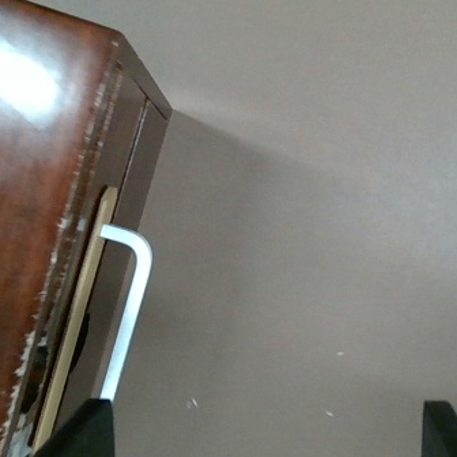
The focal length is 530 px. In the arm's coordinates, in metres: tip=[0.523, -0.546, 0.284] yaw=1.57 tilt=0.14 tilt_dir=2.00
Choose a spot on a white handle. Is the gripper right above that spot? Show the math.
White handle: pixel (113, 233)
Going straight down, the gripper lands at: (245, 292)
Offset right in the image ≈ -0.075 m
Offset up in the image ≈ 0.058 m
Image right, in the arm's axes = (cos(yaw), sin(yaw)) = (cos(1.57), sin(1.57)) = (0.001, 1.000)
Image up, in the arm's axes = (-sin(yaw), cos(yaw)) = (-1.000, 0.001)
Move = offset right × image right + offset up × image up = -0.075 × (0.001, 1.000) + 0.058 × (-1.000, 0.001) = (-0.058, -0.075) m
Target = tip + move = (0.523, -0.546) + (-0.058, -0.075) = (0.465, -0.621) m
Length of the move = √((-0.058)² + (-0.075)²) = 0.095 m
Lined up (within 0.02 m)? 0.095 ≥ 0.02, so no
